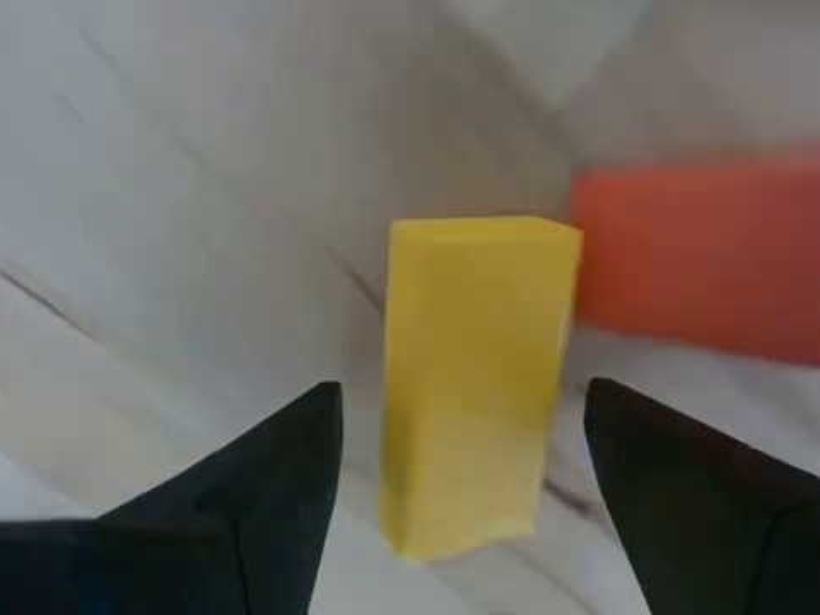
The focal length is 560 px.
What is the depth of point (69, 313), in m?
0.112
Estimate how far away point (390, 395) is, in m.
0.090
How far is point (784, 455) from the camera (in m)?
0.116
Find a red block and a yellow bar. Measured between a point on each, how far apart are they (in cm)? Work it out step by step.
Red block: pixel (745, 246), depth ≈ 8.3 cm
Yellow bar: pixel (484, 270), depth ≈ 8.1 cm
Offset in the image plane ≈ 4.0 cm
Depth offset = 8.3 − 8.1 = 0.2 cm
Straight-line distance = √(offset in the image plane² + depth offset²) = √(4.0² + 0.2²) = 4.0 cm
